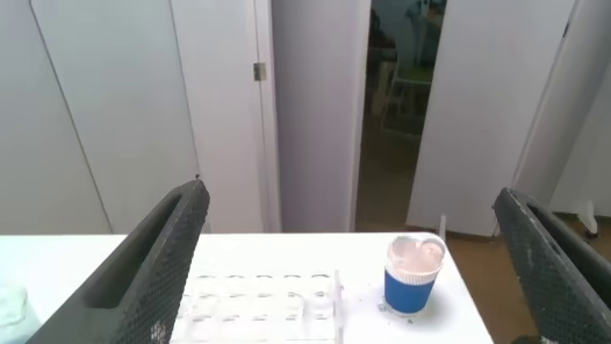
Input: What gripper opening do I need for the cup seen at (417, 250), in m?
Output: That'd be about 0.065 m.
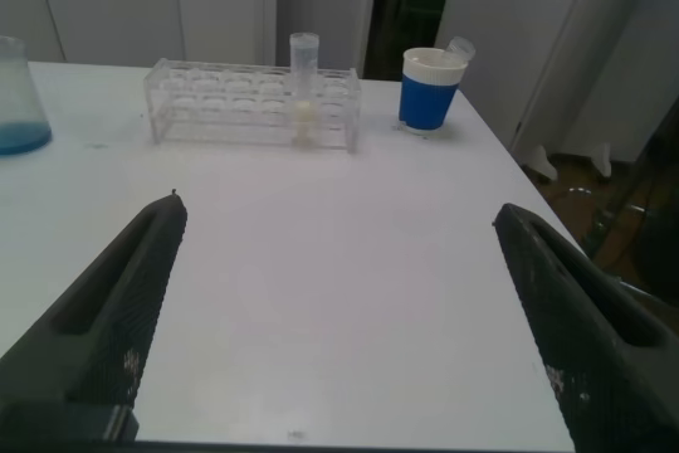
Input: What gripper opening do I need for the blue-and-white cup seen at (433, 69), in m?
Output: That'd be about 0.066 m.
